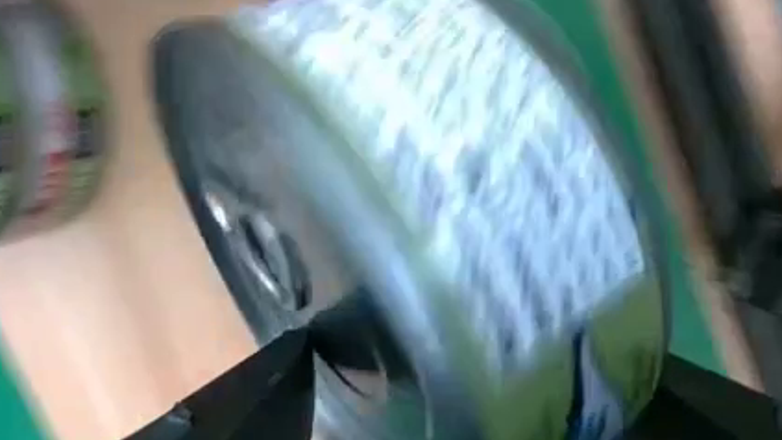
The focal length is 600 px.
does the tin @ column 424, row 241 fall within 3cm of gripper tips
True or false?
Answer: false
